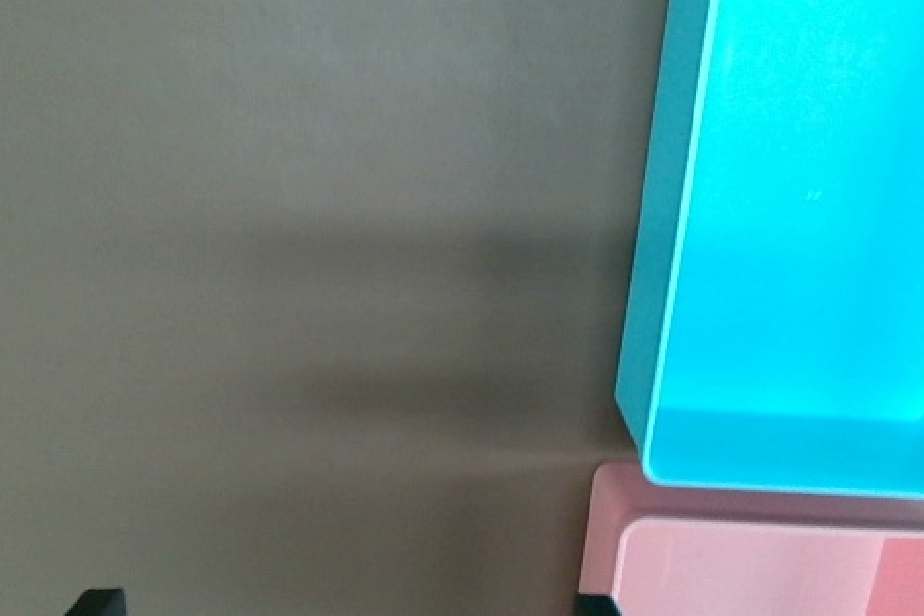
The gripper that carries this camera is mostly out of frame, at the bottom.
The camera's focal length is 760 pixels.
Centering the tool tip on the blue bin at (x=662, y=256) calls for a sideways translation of 15.5cm to the right.
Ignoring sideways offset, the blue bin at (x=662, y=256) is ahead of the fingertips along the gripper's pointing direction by 26.6cm.
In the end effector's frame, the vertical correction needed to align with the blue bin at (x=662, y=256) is 7.4cm up.
